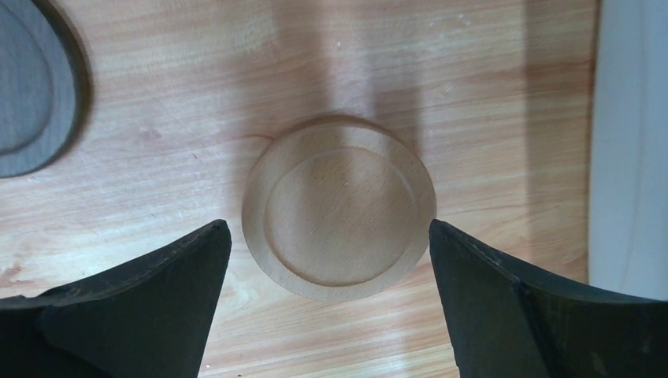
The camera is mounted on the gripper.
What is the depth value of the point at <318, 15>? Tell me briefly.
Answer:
Maybe 14.1 cm.
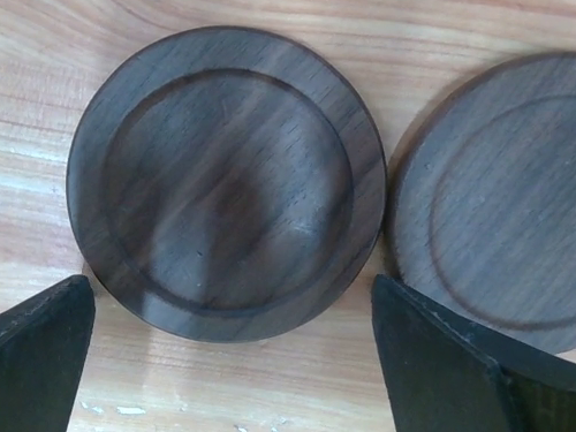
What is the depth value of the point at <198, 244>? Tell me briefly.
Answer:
Maybe 14.1 cm.
